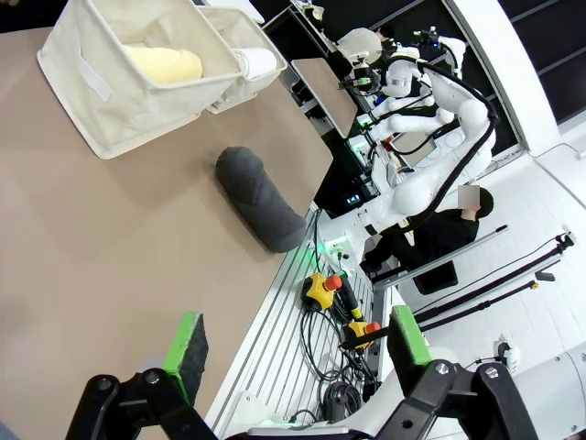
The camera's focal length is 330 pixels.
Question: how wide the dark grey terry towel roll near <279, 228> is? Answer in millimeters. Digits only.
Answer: 75

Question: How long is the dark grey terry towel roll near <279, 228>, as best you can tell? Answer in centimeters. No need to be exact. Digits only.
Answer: 21

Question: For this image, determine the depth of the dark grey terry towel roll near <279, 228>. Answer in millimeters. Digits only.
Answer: 570

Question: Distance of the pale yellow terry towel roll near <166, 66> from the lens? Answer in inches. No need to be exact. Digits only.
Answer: 18

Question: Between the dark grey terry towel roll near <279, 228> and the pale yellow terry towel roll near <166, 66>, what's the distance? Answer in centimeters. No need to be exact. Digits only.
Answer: 33

